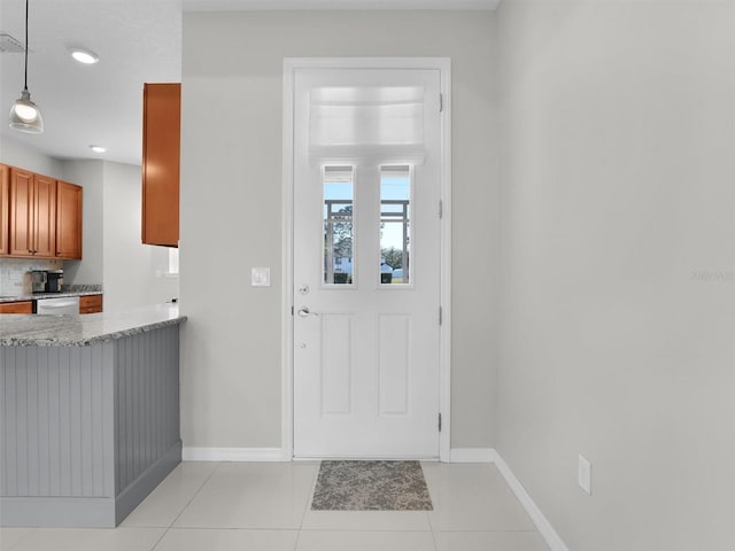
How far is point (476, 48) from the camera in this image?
2674mm

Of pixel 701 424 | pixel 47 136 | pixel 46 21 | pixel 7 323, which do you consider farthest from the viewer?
pixel 47 136

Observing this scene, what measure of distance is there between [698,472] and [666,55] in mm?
1068

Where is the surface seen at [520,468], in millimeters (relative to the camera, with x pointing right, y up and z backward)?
(782, -988, -2215)

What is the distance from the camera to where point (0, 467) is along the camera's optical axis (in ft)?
6.53

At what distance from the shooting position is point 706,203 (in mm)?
1026

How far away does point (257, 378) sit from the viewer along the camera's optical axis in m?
2.68

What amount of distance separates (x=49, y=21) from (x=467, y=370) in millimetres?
3463

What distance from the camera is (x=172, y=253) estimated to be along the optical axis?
6441 mm

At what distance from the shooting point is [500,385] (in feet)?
8.43

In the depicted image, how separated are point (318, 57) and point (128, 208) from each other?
4679 mm

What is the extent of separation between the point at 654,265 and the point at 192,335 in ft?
7.96

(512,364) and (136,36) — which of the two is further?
(136,36)

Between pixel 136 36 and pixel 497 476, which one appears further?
pixel 136 36

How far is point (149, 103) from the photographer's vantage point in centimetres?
285

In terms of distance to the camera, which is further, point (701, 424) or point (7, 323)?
point (7, 323)

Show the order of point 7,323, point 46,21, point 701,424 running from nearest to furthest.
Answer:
point 701,424 < point 7,323 < point 46,21

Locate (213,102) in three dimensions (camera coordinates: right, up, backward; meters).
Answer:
(-0.95, 1.07, -2.68)

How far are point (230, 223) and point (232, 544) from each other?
171 cm

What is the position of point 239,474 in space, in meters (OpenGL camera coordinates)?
(-0.73, -1.14, -2.49)

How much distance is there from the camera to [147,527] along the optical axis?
1970mm

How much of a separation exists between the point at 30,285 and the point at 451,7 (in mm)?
5862

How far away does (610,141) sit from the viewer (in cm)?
143
